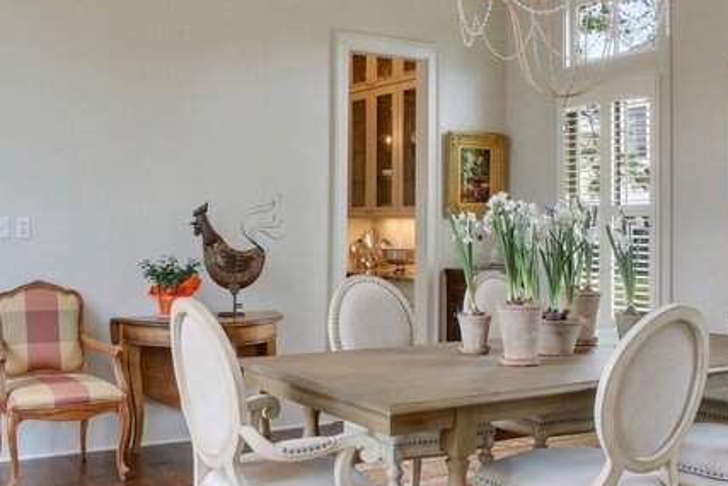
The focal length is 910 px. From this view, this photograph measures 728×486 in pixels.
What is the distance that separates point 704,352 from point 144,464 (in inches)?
111

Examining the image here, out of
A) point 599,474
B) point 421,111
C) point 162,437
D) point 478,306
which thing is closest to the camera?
point 599,474

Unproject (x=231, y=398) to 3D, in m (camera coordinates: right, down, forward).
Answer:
(-0.37, 0.42, 2.45)

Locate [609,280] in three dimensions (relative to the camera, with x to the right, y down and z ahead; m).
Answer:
(1.47, 0.22, 5.70)

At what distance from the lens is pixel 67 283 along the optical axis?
4.63 meters

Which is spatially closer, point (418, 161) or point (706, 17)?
point (706, 17)

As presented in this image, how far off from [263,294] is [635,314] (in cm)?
231

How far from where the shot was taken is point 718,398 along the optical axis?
3963 millimetres

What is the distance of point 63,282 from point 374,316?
1760 millimetres

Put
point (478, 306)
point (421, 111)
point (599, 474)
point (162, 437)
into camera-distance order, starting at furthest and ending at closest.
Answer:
point (421, 111)
point (162, 437)
point (478, 306)
point (599, 474)

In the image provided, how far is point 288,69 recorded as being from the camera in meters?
5.37

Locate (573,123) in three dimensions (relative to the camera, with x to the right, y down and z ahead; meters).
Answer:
(1.31, -0.76, 5.89)

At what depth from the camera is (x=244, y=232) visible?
5.21m

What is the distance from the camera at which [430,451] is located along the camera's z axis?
11.4 feet

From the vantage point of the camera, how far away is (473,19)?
614 centimetres

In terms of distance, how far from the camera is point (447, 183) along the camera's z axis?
6.05 m

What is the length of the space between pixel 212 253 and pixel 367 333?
122cm

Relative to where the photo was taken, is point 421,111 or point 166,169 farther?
point 421,111

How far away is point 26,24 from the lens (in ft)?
14.6

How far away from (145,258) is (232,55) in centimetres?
128

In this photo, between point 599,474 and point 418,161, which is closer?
point 599,474

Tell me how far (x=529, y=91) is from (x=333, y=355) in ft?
11.0

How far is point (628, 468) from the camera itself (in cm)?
264
